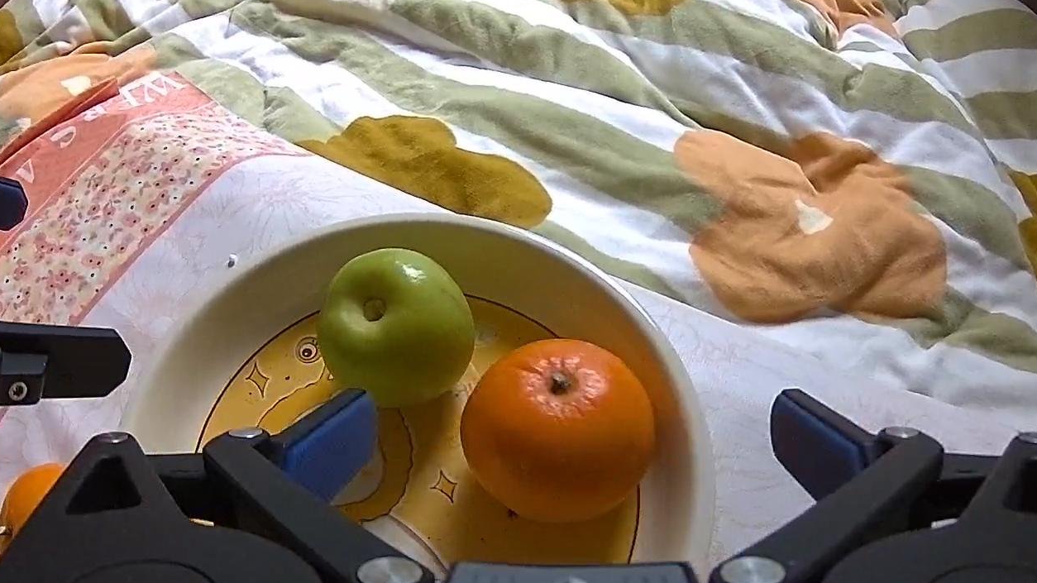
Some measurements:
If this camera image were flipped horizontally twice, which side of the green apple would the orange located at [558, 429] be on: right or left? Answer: Right
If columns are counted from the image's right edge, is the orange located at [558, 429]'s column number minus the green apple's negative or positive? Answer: Negative
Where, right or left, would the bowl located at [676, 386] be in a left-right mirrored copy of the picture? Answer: Left
